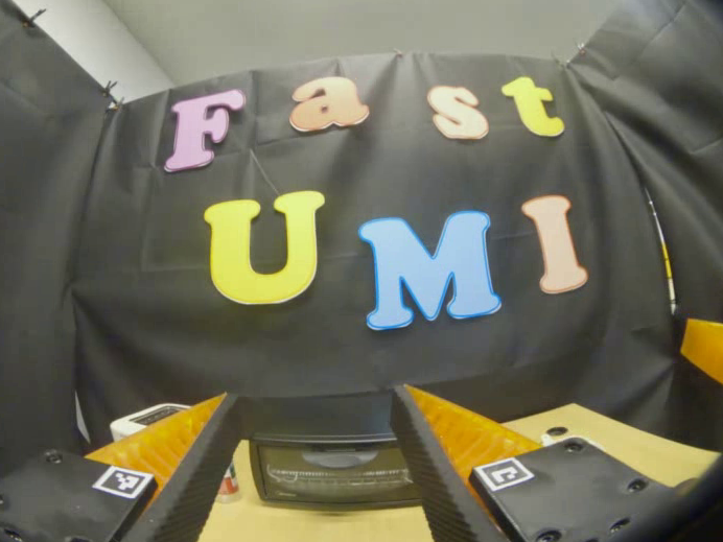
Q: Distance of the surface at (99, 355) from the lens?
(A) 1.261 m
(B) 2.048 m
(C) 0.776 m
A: (C)
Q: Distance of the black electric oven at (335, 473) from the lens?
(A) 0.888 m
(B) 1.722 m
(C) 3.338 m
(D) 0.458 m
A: (D)
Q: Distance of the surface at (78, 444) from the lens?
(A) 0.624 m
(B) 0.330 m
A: (A)
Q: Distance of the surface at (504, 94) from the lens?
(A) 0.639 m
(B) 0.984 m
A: (B)
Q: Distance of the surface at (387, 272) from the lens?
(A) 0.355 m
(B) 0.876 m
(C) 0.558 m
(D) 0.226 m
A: (B)
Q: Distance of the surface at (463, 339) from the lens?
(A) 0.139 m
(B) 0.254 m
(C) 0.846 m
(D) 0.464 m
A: (C)
